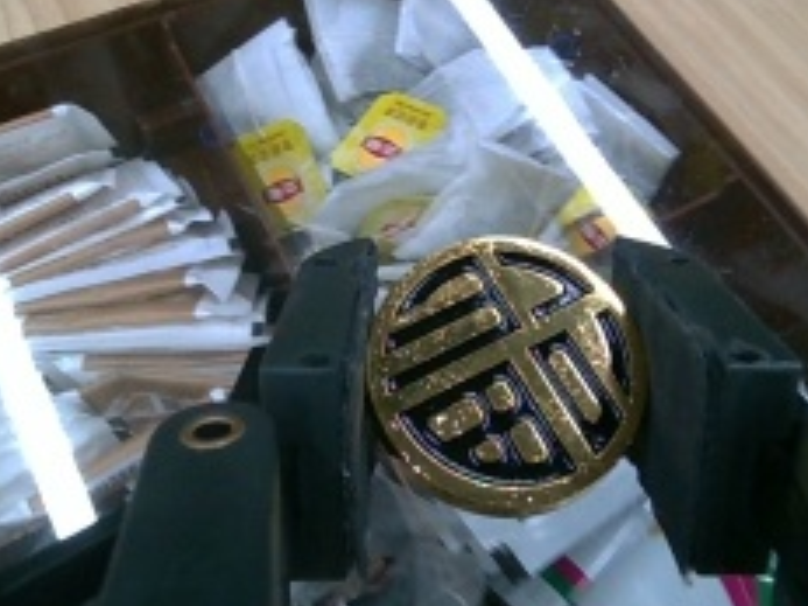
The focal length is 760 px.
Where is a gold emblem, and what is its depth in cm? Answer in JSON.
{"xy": [505, 348], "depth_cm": 9.1}
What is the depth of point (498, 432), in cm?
8.7
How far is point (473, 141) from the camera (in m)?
0.217
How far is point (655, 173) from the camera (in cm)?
23.9
